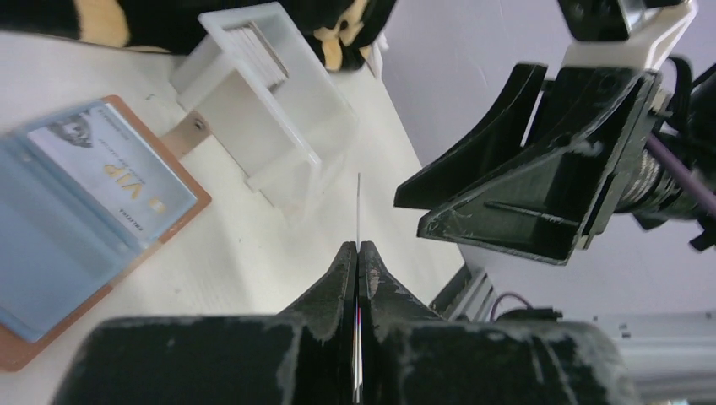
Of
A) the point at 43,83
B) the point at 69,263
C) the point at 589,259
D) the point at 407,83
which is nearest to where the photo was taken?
the point at 69,263

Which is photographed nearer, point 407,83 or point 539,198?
point 539,198

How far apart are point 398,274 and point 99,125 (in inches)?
14.65

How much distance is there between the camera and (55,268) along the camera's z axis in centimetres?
19.4

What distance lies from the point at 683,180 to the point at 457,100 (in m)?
0.570

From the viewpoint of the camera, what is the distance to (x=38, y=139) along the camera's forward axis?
0.684 ft

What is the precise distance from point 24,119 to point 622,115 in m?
0.331

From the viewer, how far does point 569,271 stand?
2.305 ft

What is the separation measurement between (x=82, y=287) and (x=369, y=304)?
0.198m

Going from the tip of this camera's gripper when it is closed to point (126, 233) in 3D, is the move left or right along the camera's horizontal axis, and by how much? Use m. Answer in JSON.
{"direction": "left", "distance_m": 0.148}

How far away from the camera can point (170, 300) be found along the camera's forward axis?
246 millimetres

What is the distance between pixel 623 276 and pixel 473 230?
0.639 m

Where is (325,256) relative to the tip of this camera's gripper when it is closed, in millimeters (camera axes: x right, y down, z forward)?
(-39, 38, 241)

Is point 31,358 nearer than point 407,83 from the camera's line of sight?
Yes

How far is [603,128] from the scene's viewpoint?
0.178 metres

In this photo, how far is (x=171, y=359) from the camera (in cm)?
3.1

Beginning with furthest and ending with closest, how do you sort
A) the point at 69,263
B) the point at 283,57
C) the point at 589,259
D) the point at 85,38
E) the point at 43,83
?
the point at 589,259, the point at 283,57, the point at 85,38, the point at 43,83, the point at 69,263

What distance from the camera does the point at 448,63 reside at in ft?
2.406

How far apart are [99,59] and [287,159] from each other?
15.6 cm

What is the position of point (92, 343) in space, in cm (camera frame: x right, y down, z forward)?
(-2.4, 1.2, 3.2)

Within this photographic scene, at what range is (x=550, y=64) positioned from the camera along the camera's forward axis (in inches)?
25.43

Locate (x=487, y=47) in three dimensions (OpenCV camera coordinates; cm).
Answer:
(23.6, -29.8, 69.2)

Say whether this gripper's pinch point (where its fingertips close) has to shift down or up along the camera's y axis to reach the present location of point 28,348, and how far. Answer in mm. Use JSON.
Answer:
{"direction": "down", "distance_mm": 53}

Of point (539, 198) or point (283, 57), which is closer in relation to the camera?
point (539, 198)

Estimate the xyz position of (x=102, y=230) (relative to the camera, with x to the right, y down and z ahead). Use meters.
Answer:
(-0.158, 0.016, 0.219)

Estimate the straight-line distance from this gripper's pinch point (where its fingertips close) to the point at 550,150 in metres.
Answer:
0.107

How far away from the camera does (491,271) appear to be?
77.7 cm
